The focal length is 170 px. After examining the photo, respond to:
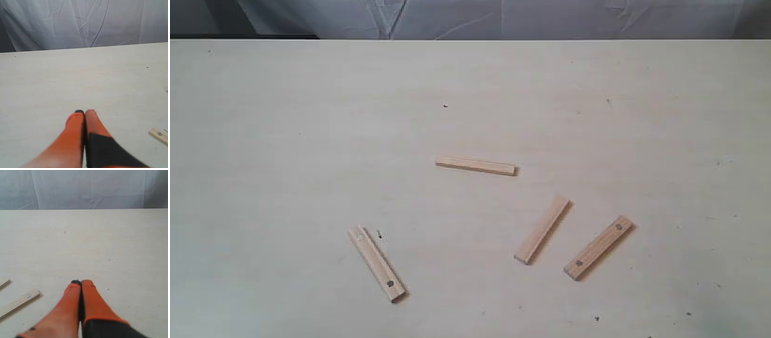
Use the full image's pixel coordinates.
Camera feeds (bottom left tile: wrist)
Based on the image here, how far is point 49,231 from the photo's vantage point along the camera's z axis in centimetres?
54.2

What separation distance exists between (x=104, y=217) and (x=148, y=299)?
362 millimetres

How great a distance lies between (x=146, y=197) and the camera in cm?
75.3

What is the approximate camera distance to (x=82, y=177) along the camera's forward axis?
722mm

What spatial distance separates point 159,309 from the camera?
0.31 metres

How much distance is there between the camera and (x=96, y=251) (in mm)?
448

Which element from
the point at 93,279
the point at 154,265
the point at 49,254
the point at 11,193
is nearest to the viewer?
the point at 93,279

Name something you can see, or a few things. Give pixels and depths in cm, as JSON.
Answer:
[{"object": "holed stick", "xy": [8, 310], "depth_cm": 30.7}]

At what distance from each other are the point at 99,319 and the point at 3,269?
0.38 metres

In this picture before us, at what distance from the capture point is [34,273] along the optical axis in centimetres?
38.6

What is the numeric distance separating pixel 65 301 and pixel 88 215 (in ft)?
1.87

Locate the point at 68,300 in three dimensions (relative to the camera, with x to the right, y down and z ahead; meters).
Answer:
(-0.008, 0.023, 0.088)

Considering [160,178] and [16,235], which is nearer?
[16,235]

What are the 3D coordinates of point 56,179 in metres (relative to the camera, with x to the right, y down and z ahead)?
(-0.120, -0.322, 0.737)

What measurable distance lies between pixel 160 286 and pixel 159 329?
9.5 cm

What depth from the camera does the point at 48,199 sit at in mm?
795

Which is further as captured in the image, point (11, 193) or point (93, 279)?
point (11, 193)

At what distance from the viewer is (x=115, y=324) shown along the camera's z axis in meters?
0.07
